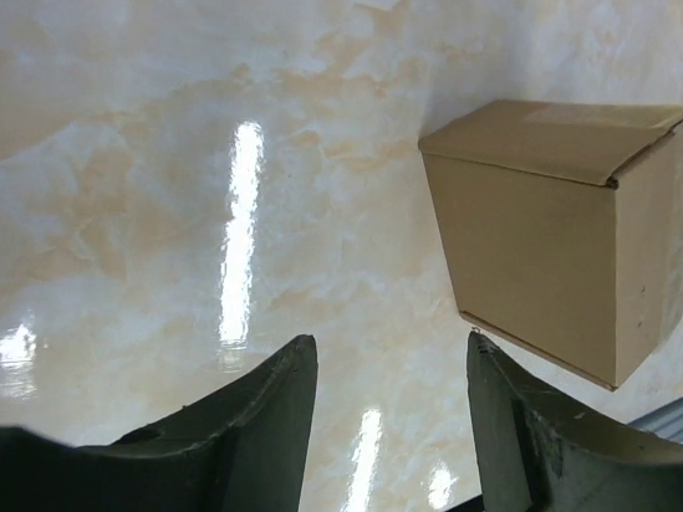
Operator: Is the tool tip left of the box at 560,235?
Options: Yes | No
Robot: Yes
Operator: Looking down the gripper's axis, how far ahead of the tips is the box at 560,235?
Options: 6 cm | 4 cm | 3 cm
Robot: 6 cm
